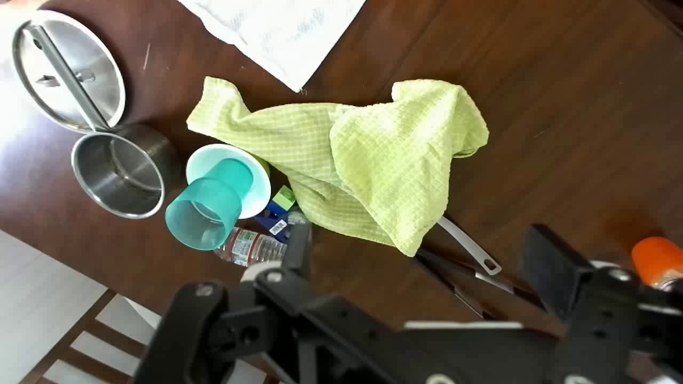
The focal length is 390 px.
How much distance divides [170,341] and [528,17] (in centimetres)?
54.7

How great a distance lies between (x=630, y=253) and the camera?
0.635 m

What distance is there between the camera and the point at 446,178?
0.533 m

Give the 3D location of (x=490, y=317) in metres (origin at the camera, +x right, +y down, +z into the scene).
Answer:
(0.281, 0.236, 0.751)

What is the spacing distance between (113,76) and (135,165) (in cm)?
15.1

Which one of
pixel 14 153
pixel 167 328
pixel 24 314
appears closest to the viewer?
pixel 167 328

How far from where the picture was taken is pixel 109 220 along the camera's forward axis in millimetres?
780

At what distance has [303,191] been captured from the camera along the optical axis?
63.7cm

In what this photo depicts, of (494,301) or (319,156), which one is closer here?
(319,156)

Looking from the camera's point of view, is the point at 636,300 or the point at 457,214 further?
the point at 457,214

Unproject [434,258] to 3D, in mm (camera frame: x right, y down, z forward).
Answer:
(161, 116, 700)

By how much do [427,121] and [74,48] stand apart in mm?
537

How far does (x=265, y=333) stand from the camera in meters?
0.115

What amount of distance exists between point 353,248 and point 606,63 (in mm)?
472

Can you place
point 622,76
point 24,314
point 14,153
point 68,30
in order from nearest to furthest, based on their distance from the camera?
point 622,76 → point 68,30 → point 14,153 → point 24,314

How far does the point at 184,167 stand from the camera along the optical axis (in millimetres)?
682

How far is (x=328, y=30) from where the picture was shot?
53.3 centimetres

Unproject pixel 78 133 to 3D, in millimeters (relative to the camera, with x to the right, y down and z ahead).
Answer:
(-461, -105, 679)

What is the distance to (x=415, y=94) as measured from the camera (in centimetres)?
50.8

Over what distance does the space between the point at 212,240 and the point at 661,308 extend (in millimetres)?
521

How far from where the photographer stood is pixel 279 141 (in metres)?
0.587

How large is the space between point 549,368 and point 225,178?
0.547m
